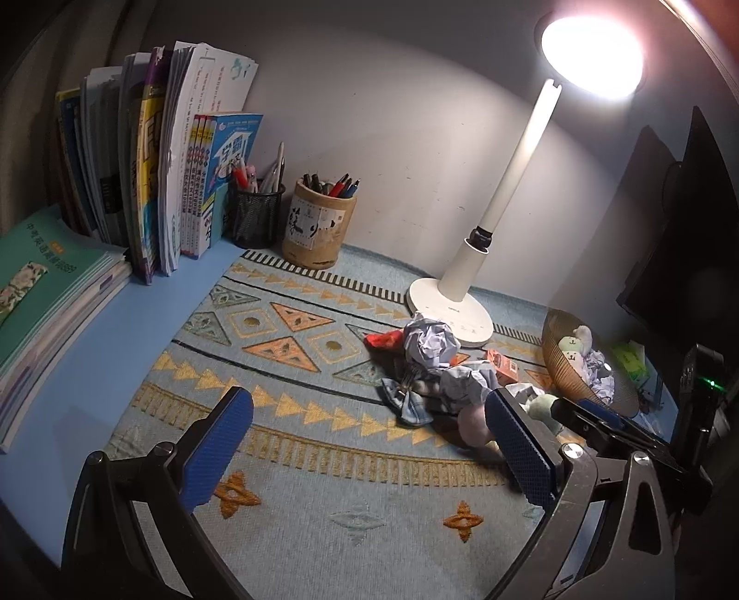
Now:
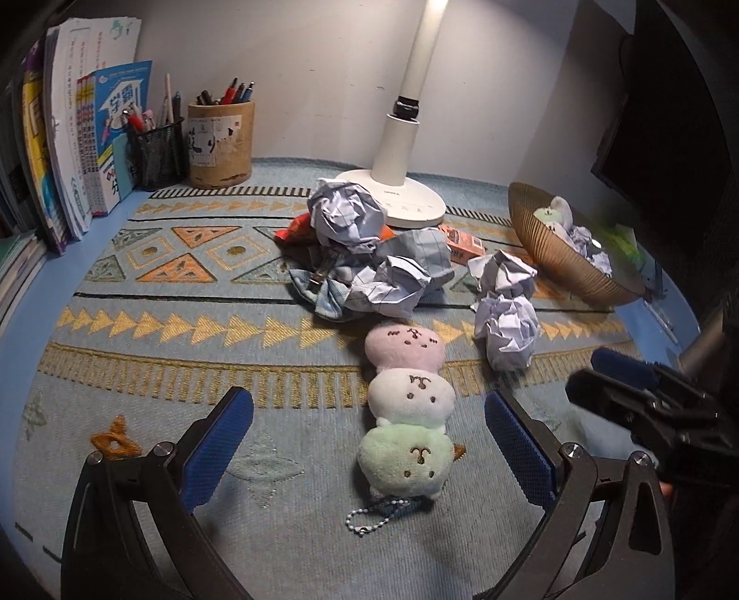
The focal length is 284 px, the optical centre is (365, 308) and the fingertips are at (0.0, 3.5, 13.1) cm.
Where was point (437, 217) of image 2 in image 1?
[487, 338]
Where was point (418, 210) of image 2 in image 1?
[473, 331]
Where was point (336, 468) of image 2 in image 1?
[405, 523]
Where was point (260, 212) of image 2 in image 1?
[349, 308]
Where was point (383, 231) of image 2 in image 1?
[453, 358]
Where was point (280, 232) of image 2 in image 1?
[369, 336]
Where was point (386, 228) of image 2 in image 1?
[455, 356]
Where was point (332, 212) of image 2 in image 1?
[424, 344]
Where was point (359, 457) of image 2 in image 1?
[421, 517]
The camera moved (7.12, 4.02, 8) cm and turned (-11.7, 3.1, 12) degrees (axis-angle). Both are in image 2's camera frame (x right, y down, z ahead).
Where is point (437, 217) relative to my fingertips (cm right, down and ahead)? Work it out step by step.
In image 1: (487, 338)
Lens distortion: too large to triangulate
Depth by eye: about 33.6 cm
Right of the camera: about 9.0 cm
Down from the camera: about -11.4 cm
From the fingertips = (right, down, depth) - fingertips = (9.0, -11.4, 33.6) - (0.0, 3.5, 13.1) = (9.0, -14.9, 20.5) cm
Between the fingers? no
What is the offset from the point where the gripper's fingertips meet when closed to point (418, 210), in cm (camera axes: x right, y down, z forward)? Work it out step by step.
In image 1: (473, 331)
Lens distortion: too large to triangulate
Depth by eye: about 33.7 cm
Right of the camera: about 6.6 cm
Down from the camera: about -12.2 cm
From the fingertips = (right, down, depth) - fingertips = (6.6, -12.2, 33.7) - (0.0, 3.5, 13.1) = (6.6, -15.7, 20.6) cm
Between the fingers? no
